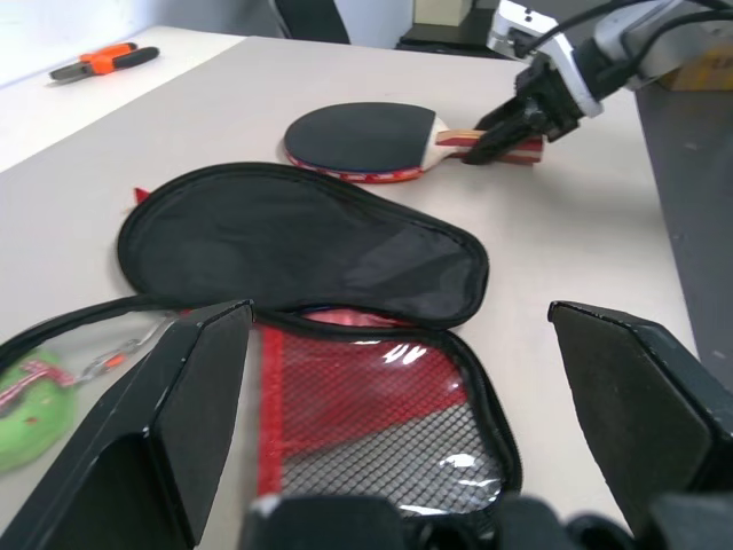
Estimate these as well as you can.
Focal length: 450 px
Operator: Find the distance between the spot at (415, 115) and the camera. In centimetres, please.
Robot: approx. 49.3 cm
Operator: What's the range from the camera to the spot at (205, 489) (centimetres)?
Robot: approx. 7.3 cm
Operator: Between the spot at (498, 288) and the spot at (522, 133), which is nearer the lens?
Robot: the spot at (498, 288)
Operator: In this photo, does the spot at (537, 177) lie less than 90 cm from the point the shot was taken from?
Robot: yes
Operator: What distance is the spot at (235, 173) from the camera at (centimetres)?
Robot: approx. 40.7 cm
Operator: Along the viewing direction, how far away is the spot at (617, 314) (centimetres)?
Robot: approx. 8.6 cm
